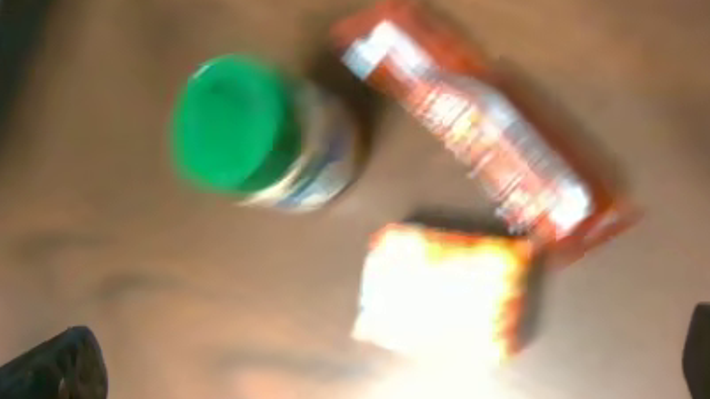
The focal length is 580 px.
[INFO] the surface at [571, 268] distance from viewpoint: 10.7 inches
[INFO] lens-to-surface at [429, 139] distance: 12.3 inches
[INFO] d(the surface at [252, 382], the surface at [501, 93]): 8.6 inches
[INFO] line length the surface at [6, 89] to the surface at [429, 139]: 15.1 inches
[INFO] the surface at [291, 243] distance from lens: 13.6 inches
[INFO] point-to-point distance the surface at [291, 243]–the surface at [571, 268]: 6.2 inches
